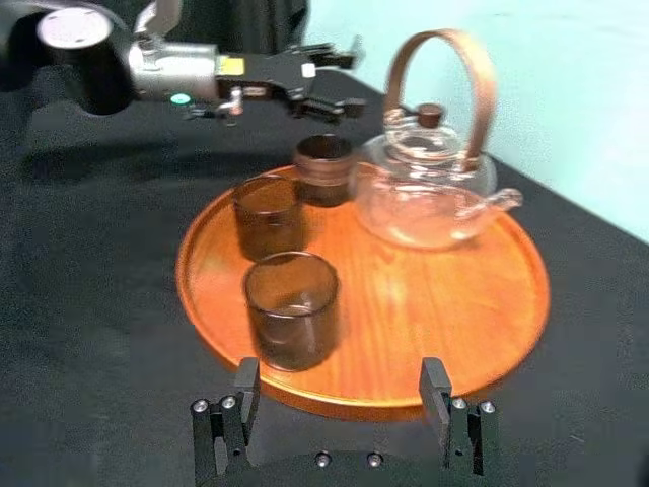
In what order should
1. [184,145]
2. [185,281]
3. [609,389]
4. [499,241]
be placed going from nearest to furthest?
[609,389], [185,281], [499,241], [184,145]

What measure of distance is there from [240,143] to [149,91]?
0.201 m

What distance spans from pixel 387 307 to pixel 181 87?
29.5cm

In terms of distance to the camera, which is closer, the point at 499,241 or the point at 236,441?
the point at 236,441

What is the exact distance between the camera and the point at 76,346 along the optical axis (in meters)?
0.307

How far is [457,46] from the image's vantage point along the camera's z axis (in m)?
0.312

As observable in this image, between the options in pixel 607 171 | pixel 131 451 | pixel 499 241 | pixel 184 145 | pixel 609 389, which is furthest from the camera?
pixel 184 145

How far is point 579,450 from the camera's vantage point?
249 mm

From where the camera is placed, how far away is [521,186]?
499 millimetres

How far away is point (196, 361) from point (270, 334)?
7.3 cm

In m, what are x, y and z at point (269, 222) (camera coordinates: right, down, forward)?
(-0.050, -0.024, 0.349)

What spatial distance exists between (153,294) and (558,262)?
381 mm

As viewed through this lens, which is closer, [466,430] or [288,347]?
[466,430]

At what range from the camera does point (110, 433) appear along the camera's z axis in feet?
0.833

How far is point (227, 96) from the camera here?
0.415m

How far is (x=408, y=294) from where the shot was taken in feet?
1.137

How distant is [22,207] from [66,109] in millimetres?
342

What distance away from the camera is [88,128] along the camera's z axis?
0.638 metres

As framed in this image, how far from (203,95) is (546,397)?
405 millimetres

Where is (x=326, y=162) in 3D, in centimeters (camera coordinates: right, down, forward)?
(-0.1, -9.1, 42.1)

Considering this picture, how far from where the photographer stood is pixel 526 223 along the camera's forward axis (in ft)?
1.434

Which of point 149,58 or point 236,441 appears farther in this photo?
point 149,58

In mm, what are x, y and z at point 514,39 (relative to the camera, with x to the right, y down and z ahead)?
(240, -269, 505)
